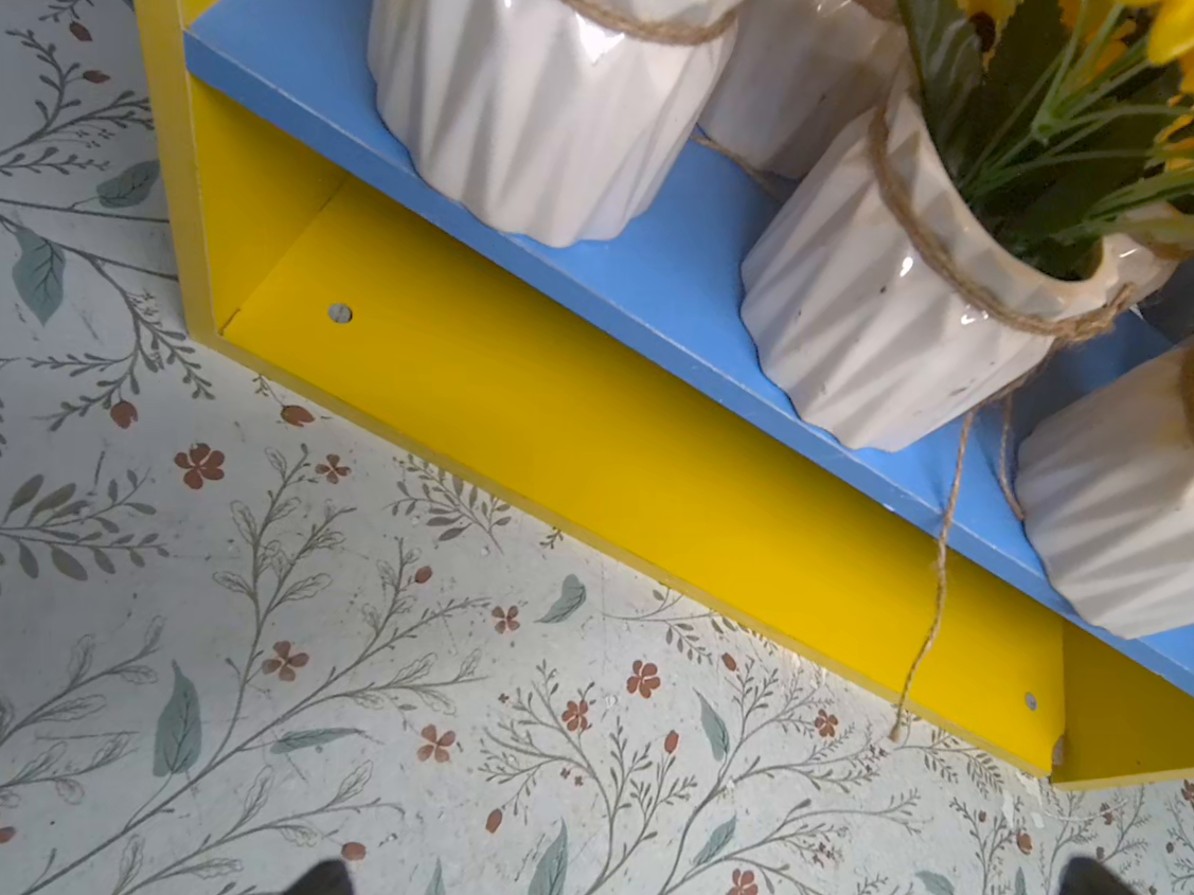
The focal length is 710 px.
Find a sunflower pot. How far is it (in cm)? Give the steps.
Location: (551, 47)
Opposite edges: (374, 4), (704, 103)
Size in the image = sqrt((704 - 374)^2 + (103 - 4)^2) = 345 px
True size: about 8.5 cm
Depth = focal length * true size / size in the image = 710 * 8.5 / 345 = 17.5 cm
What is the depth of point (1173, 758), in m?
0.368
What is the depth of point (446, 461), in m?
0.317
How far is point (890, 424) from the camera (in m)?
0.232
